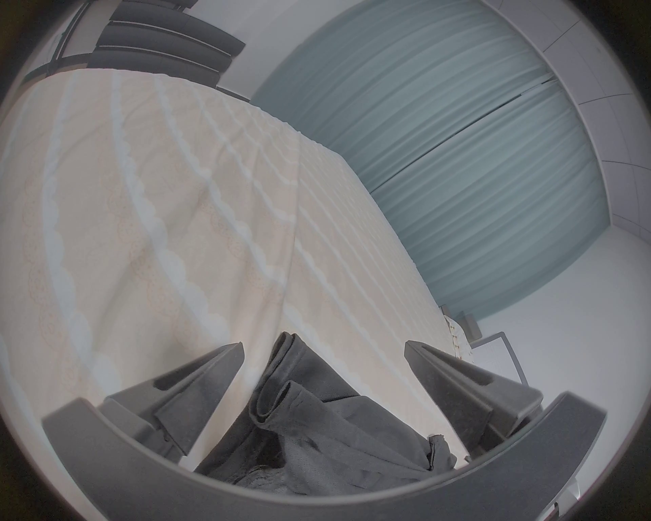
Question: Which is further into the scene, the point at (352, 111) or the point at (228, 179)? Tell me briefly.
Answer: The point at (352, 111) is deeper.

Question: Which is further into the scene, the point at (321, 381) or the point at (435, 144)? Tell me briefly.
Answer: The point at (435, 144) is deeper.

Question: Which is further into the scene, the point at (476, 256) or the point at (175, 179)? Tell me briefly.
Answer: The point at (476, 256) is deeper.

Question: How far is the point at (367, 160) from where the picture was taken? Tell me briefly.
Answer: About 1294 millimetres.

